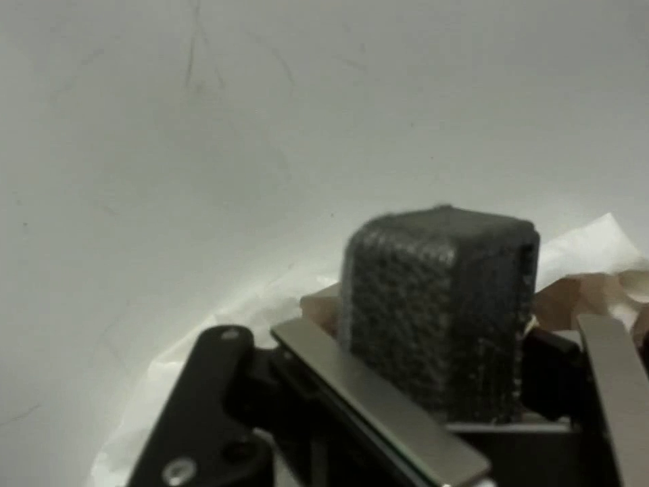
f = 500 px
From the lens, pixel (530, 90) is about 9.6 inches away.
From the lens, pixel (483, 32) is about 9.0 inches away.
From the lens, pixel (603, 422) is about 3.3 inches away.
